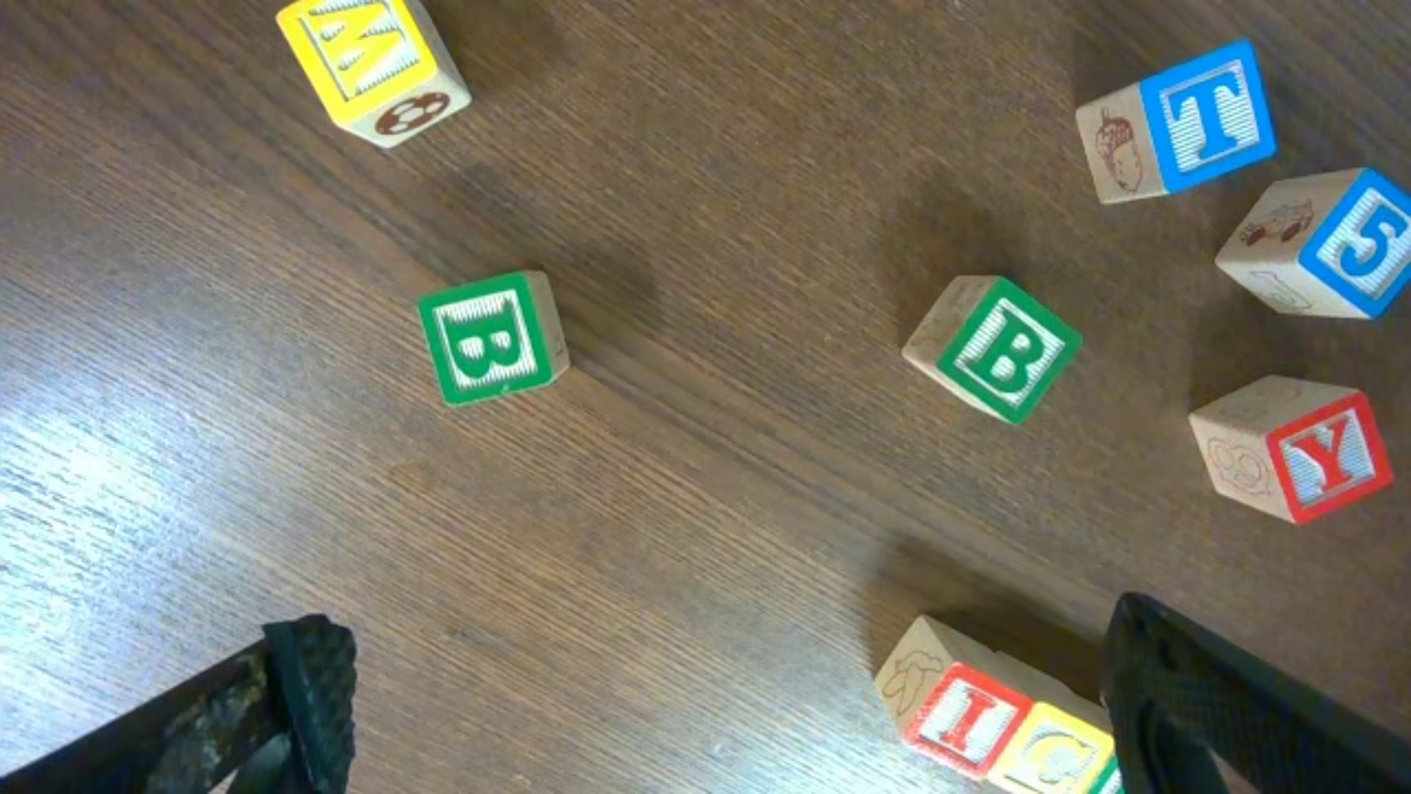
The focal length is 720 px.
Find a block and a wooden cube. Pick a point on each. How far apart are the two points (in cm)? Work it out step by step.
Block: pixel (1173, 131), depth ≈ 18.4 cm
Wooden cube: pixel (1286, 433), depth ≈ 19.9 cm
Gap in the image plane ≈ 9.0 cm
Depth gap = 19.9 − 18.4 = 1.5 cm
Distance = √(gap in the image plane² + depth gap²) = √(9.0² + 1.5²) = 9.1 cm
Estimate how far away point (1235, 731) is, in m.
0.07
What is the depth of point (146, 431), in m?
0.22
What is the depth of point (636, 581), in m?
0.23
